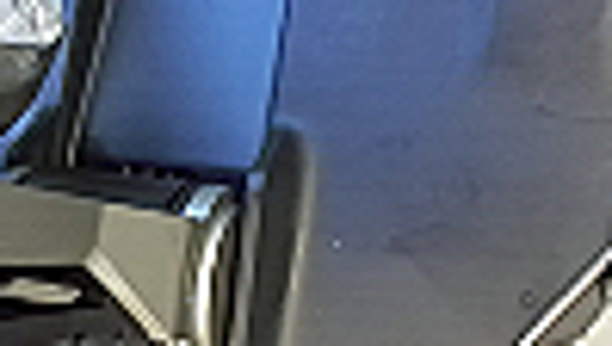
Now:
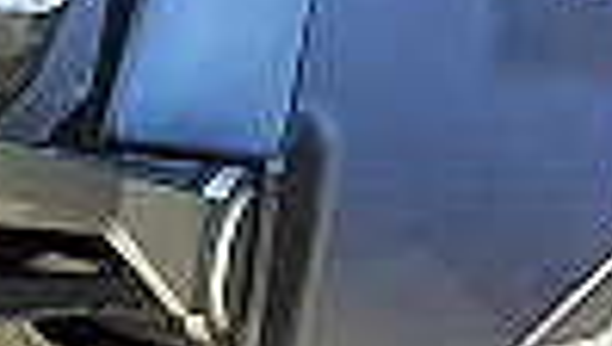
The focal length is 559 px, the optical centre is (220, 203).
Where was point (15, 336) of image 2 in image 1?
out of view
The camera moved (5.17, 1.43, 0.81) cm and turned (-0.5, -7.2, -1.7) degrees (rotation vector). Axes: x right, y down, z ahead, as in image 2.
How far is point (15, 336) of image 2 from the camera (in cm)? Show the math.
Match in image 1: out of view, so can't triangulate
Estimated depth ≈ 51.8 cm
